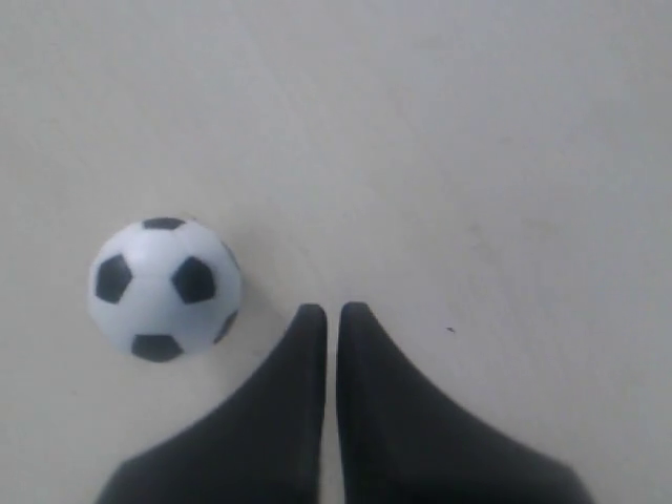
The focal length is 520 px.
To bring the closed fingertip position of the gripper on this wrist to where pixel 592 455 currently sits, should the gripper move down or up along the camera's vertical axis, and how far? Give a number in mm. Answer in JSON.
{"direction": "down", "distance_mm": 25}

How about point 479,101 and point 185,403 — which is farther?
point 185,403

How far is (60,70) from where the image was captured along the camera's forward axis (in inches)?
5.49

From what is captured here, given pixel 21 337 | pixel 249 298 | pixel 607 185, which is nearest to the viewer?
pixel 607 185

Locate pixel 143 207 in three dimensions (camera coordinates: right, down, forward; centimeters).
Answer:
(-5.3, -0.6, 14.5)

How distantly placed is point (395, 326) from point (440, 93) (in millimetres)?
59

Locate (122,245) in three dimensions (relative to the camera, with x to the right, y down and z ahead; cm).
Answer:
(-4.7, 0.4, 11.5)

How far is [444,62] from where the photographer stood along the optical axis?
0.116m

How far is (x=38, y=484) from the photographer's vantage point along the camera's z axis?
7.29 inches

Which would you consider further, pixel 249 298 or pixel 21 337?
pixel 21 337

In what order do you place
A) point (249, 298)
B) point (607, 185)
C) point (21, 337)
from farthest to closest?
point (21, 337), point (249, 298), point (607, 185)

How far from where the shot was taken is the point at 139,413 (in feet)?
0.540

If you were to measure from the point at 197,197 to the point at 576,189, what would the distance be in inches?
3.70

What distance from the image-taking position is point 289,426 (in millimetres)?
66

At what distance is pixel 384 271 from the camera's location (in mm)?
132

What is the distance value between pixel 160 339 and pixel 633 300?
107 millimetres

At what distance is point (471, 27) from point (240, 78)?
0.182 ft

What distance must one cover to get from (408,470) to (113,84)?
0.123 meters

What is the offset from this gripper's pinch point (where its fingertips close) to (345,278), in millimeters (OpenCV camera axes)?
(1, -19, 16)

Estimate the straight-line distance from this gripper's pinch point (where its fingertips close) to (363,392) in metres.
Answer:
0.042

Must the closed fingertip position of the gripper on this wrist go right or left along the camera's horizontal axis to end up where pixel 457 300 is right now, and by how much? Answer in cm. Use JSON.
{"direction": "right", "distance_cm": 2.9}

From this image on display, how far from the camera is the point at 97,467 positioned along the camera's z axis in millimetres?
175

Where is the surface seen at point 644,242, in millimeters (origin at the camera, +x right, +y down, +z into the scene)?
(69, 3, 116)

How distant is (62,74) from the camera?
0.140 meters

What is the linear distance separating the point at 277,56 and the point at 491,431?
95 millimetres

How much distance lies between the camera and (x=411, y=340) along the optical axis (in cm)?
13.5

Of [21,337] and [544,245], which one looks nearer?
[544,245]
